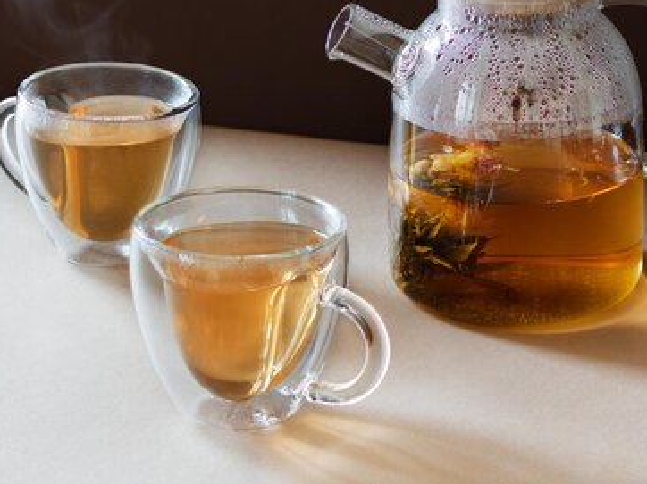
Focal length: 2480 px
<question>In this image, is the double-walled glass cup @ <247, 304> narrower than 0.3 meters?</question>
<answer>Yes</answer>
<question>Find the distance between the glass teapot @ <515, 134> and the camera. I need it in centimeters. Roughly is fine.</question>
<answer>~116 centimeters</answer>
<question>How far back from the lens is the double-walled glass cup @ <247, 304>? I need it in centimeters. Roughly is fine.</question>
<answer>~107 centimeters</answer>
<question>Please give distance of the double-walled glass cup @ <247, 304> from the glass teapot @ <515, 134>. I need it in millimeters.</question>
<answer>~167 millimeters</answer>
